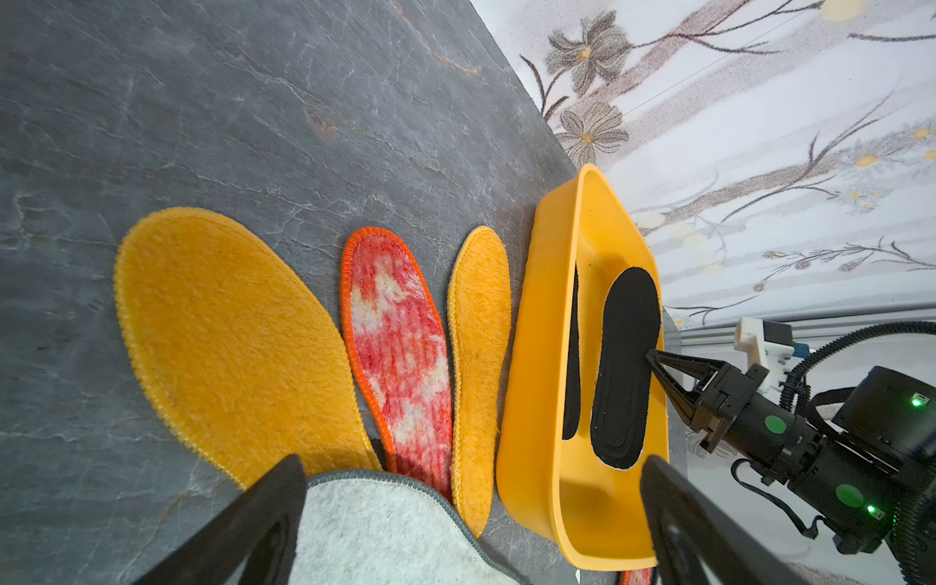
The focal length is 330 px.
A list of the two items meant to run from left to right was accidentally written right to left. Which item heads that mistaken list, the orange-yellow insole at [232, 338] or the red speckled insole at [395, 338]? The red speckled insole
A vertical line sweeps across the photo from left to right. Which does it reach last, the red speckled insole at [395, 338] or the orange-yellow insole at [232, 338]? The red speckled insole
